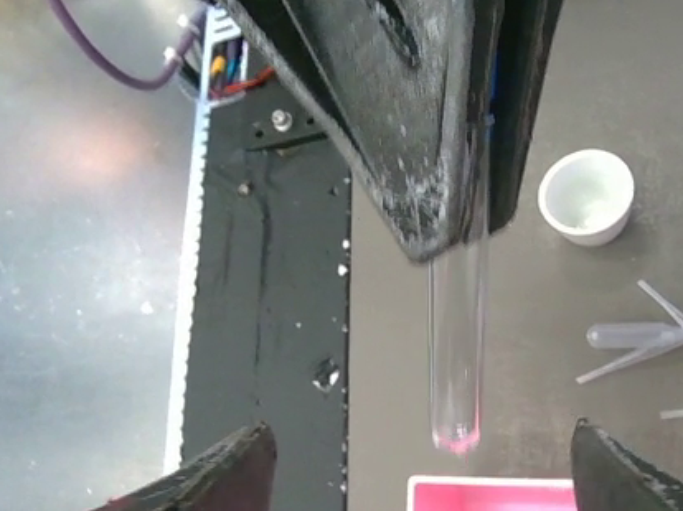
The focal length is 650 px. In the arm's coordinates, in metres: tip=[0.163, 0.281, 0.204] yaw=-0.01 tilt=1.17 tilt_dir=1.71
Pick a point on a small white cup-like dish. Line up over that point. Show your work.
Small white cup-like dish: pixel (588, 192)
Where the gripper would land: (526, 481)
Gap right in the picture ≈ 0.028 m
Gap up in the picture ≈ 0.152 m
Picture right, in the arm's axes = (cos(yaw), sin(yaw)) = (cos(-0.01), sin(-0.01)) = (1.000, -0.010)
Picture up, in the arm's axes = (-sin(yaw), cos(yaw)) = (0.010, 1.000)
Move = gap right × picture right + gap up × picture up = 0.028 × (1.000, -0.010) + 0.152 × (0.010, 1.000) = (0.030, 0.152) m
Target = tip + move = (0.163, 0.281) + (0.030, 0.152) = (0.193, 0.433) m
Distance to move = √(0.030² + 0.152²) = 0.155 m
Lined up before moving (within 0.02 m)? 0.155 ≥ 0.02, so no
